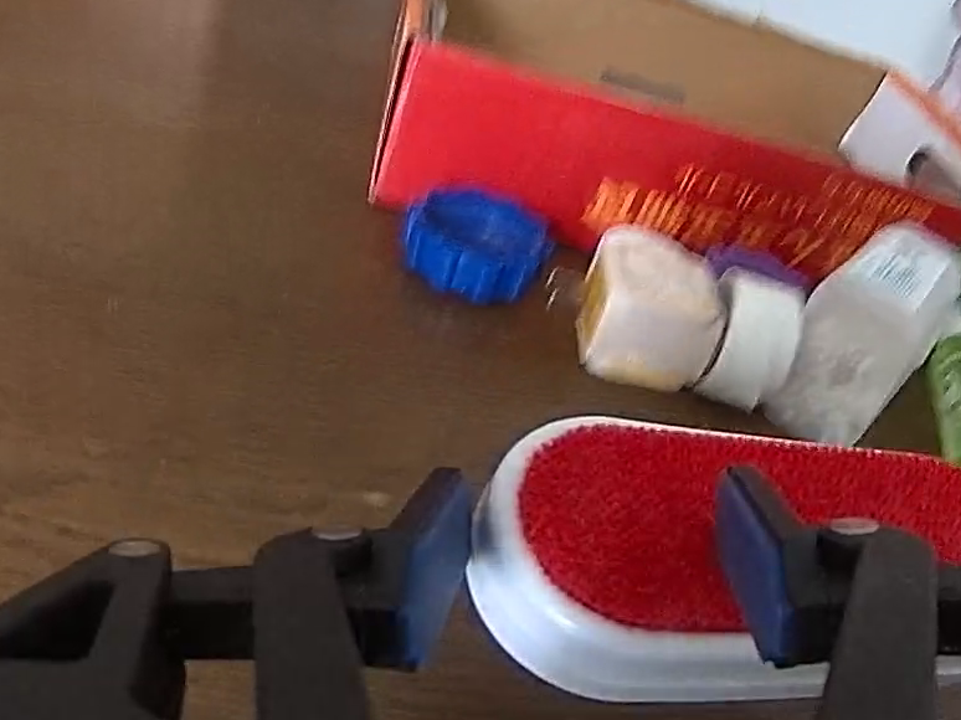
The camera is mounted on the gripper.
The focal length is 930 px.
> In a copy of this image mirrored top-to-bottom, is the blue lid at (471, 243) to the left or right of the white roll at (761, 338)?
Left.
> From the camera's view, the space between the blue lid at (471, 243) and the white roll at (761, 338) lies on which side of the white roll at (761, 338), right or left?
Left.
